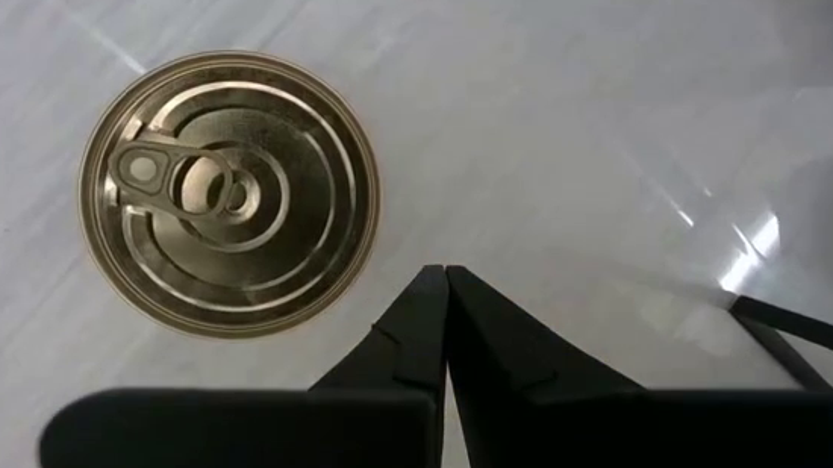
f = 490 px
Edge to edge, how wide is the gold-lidded tin at (229, 179)? 8.4 cm
From where this photo was taken, how far away is the gold-lidded tin at (229, 179)? 14.6 cm
